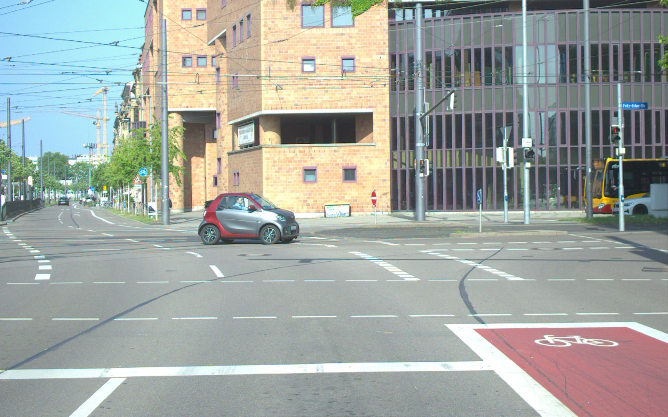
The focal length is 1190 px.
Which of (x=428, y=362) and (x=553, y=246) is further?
(x=553, y=246)

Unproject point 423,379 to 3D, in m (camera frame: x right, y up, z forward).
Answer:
(0.74, -1.39, 9.54)

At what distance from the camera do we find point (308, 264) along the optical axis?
955 inches

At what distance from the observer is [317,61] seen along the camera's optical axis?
241 feet

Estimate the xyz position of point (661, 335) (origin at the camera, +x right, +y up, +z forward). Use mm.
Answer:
(3476, -1373, 12578)

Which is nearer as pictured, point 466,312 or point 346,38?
point 466,312

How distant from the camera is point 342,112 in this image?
7250 cm

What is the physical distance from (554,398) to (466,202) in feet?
204

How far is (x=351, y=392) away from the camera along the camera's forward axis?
8.90 meters

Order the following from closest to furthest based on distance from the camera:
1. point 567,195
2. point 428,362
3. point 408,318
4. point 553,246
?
point 428,362 < point 408,318 < point 553,246 < point 567,195

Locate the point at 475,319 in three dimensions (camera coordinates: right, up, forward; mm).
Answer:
(1693, -1344, 14004)

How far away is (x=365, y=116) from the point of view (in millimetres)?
74768

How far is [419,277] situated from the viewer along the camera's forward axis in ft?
68.6

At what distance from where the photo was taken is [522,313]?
1492cm

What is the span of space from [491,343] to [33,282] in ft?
33.3

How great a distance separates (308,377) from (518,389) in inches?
67.2

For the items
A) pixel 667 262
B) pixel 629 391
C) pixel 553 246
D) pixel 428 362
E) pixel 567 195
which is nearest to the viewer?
pixel 629 391

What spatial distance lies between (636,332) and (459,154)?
2398 inches

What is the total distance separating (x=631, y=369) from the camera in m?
10.1

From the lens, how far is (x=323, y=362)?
10402 millimetres

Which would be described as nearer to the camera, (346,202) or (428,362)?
(428,362)

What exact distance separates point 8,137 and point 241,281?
5866 centimetres

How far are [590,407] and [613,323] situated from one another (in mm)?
5554
